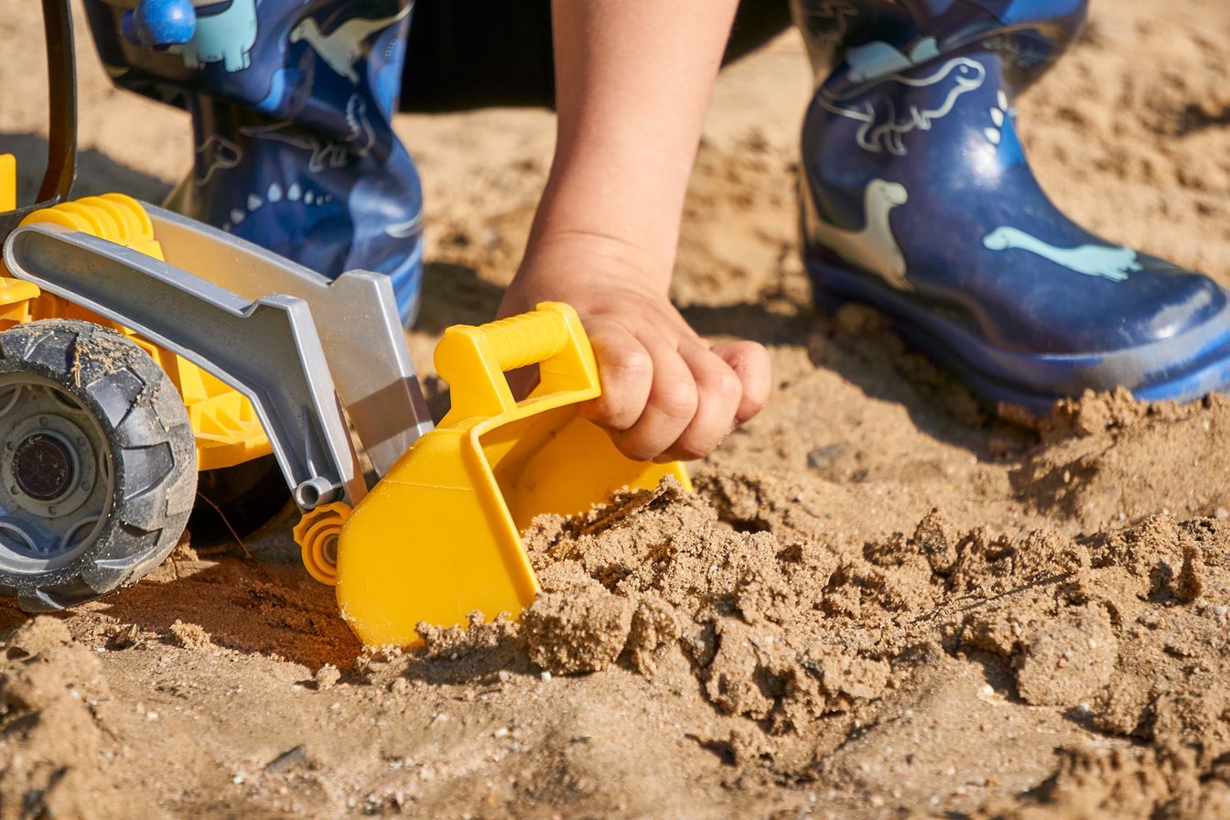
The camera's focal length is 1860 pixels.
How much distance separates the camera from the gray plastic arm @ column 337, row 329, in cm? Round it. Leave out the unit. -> 60
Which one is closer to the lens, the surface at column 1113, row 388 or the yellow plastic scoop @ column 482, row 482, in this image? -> yellow plastic scoop @ column 482, row 482
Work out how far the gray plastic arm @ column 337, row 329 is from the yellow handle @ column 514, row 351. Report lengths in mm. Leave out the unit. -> 58
